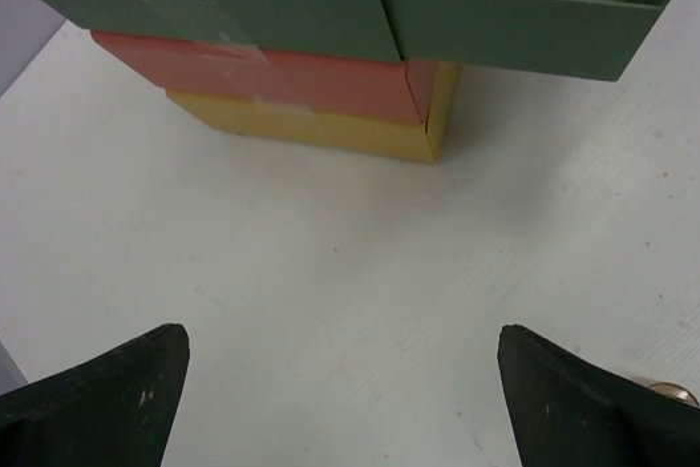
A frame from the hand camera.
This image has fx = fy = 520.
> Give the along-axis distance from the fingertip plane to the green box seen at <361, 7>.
Approx. 13.7 centimeters.
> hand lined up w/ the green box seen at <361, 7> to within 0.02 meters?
No.
